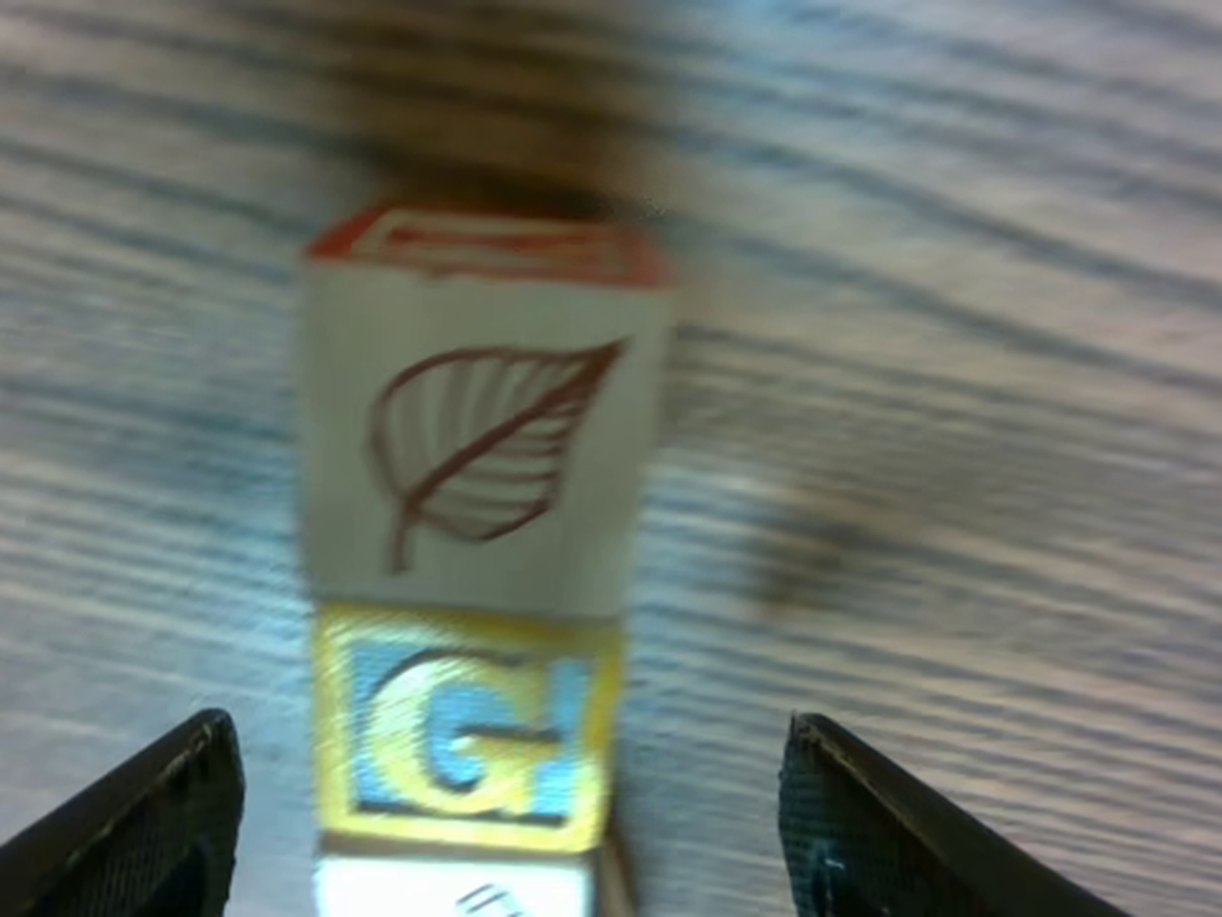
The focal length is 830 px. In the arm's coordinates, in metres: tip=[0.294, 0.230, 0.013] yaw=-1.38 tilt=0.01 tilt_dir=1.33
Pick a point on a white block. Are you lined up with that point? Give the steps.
White block: at (459, 880)
Spot straight below the gripper: (505, 758)
Offset right in the image ≈ -0.005 m
Offset up in the image ≈ -0.008 m
Image right, in the arm's axes = (cos(yaw), sin(yaw)) = (cos(-1.38), sin(-1.38)) = (0.190, -0.982)
Image up, in the arm's axes = (-sin(yaw), cos(yaw)) = (0.982, 0.190)
Move = offset right × image right + offset up × image up = -0.005 × (0.190, -0.982) + (-0.008) × (0.982, 0.190) = (-0.009, 0.003) m
Goal = tip + move = (0.294, 0.230) + (-0.009, 0.003) = (0.285, 0.233) m
Distance to move = √((-0.009)² + 0.003²) = 0.009 m
Lined up (within 0.02 m)? 0.009 < 0.02, so yes
